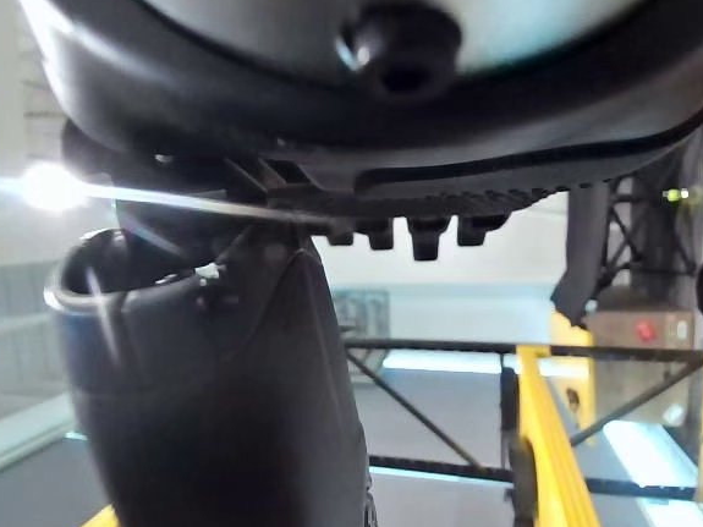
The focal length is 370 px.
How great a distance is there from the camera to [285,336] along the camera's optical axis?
0.073 m

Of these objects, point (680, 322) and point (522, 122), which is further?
point (680, 322)

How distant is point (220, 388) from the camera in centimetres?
6.8

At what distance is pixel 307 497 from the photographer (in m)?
0.076

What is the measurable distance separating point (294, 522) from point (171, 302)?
52 mm

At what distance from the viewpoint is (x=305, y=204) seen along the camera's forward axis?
0.071 meters

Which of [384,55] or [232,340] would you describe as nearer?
[384,55]

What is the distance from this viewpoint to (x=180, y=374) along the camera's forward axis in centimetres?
6.6

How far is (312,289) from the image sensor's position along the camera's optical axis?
0.263 feet

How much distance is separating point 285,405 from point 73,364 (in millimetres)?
38

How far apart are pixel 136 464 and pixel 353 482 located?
0.047 meters

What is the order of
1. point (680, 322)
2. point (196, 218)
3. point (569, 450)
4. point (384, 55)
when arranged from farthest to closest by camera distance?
point (680, 322)
point (569, 450)
point (196, 218)
point (384, 55)

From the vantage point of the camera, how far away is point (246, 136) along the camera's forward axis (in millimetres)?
54

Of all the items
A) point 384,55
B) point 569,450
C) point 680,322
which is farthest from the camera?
point 680,322

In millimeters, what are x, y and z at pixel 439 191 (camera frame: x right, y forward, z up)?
(15, 64, 13)

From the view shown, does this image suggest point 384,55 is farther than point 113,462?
No

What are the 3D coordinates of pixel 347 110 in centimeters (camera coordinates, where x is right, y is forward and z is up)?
(0.0, 5.1, 2.1)

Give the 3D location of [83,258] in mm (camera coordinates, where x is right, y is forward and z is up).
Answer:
(-53, 74, 1)

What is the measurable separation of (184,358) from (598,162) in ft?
0.254

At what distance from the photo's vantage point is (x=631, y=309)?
108.3 centimetres

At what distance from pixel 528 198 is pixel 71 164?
8.1 centimetres

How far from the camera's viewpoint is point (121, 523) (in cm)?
7.6

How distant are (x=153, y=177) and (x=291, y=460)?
2.32 inches
